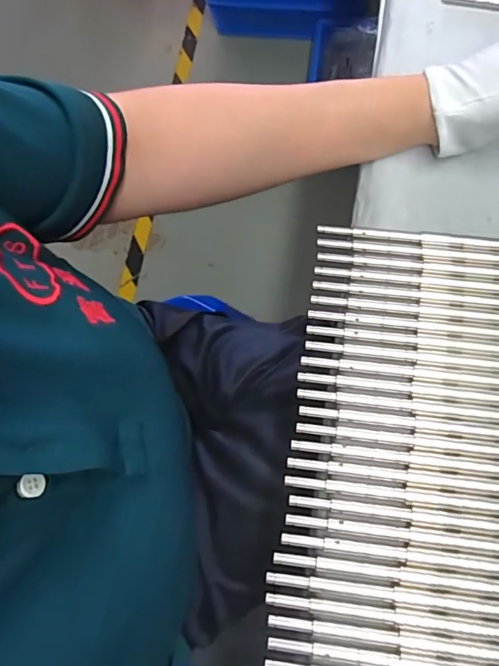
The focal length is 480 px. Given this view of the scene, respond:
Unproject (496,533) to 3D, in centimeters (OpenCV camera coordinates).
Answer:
(13.8, 10.9, 26.0)

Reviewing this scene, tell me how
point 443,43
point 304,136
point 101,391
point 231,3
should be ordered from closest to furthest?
point 101,391, point 304,136, point 443,43, point 231,3

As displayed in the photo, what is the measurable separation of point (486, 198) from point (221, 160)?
0.183 meters

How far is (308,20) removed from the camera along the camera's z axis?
1.132 meters

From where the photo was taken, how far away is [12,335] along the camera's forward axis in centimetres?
22.0

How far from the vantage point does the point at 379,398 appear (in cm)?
28.7

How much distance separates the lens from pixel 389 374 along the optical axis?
289 mm

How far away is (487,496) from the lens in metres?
0.265

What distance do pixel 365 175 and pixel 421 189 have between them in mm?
42

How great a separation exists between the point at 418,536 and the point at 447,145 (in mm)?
244

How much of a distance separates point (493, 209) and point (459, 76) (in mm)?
89

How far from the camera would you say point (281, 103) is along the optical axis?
0.304 meters

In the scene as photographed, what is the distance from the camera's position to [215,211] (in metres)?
1.109

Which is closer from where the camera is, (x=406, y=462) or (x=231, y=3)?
(x=406, y=462)

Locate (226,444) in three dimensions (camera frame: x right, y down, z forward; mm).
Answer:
(-15, 88, 411)

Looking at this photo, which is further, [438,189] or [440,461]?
[438,189]

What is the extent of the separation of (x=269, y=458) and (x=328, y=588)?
12.5 centimetres

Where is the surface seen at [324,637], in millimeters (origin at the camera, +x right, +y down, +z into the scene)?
(42, 158, 266)

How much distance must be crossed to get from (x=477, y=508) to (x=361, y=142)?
23.4cm

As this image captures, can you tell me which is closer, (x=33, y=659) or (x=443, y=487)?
(x=33, y=659)

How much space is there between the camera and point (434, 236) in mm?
301

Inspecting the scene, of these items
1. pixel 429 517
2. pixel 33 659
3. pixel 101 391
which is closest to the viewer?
pixel 33 659

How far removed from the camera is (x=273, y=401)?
0.400 metres
